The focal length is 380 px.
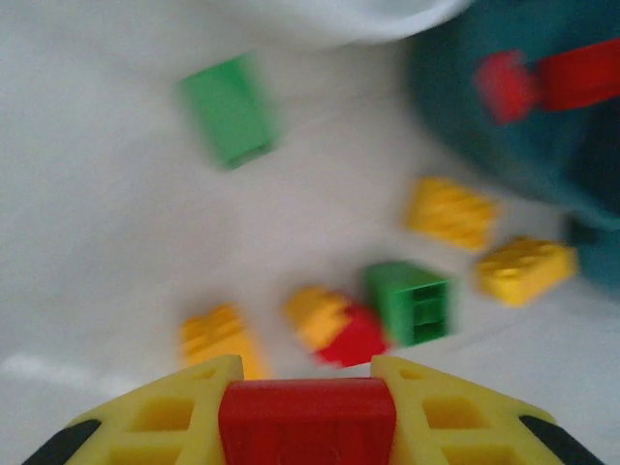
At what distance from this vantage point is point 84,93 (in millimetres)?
157

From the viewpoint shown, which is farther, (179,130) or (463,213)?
(463,213)

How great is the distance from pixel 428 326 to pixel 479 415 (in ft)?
0.441

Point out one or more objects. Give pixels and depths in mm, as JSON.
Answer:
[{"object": "red brick", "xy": [307, 424], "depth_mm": 64}]

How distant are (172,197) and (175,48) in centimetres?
6.5

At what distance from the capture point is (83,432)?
59mm

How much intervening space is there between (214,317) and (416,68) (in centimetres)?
15.5

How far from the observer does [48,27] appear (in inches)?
5.88

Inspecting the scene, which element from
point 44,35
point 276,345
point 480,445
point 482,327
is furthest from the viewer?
point 482,327

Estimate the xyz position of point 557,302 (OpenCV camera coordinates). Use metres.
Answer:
(0.189, 0.052, 0.282)

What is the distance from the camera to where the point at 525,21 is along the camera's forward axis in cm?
22.4

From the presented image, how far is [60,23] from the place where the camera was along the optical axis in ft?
0.493

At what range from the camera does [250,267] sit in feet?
0.642

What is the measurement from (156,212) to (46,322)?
2.69 inches

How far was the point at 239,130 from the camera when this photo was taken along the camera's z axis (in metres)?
0.166

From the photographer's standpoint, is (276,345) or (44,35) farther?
(276,345)

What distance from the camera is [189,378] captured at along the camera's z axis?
78 millimetres

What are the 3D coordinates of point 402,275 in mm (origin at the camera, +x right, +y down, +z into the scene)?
(51, 22, 198)
